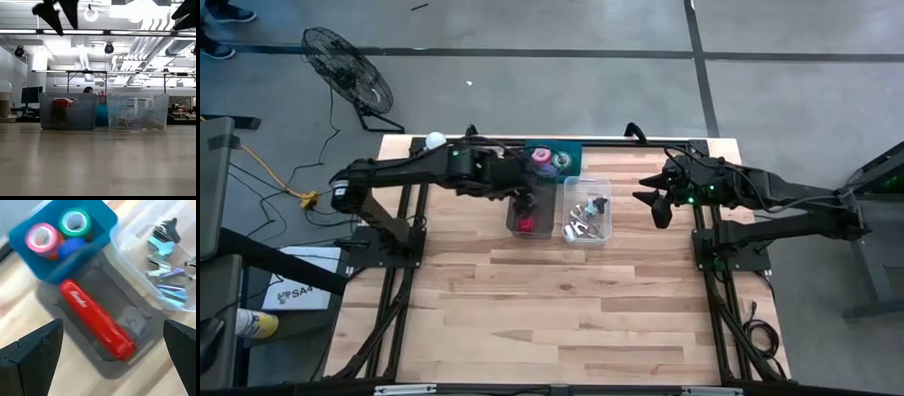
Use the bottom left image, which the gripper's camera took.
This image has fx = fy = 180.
the red stapler @ (x=96, y=320) left or right of hand	Left
the red stapler @ (x=96, y=320) approach-axis distance ahead of gripper	16.3 centimetres
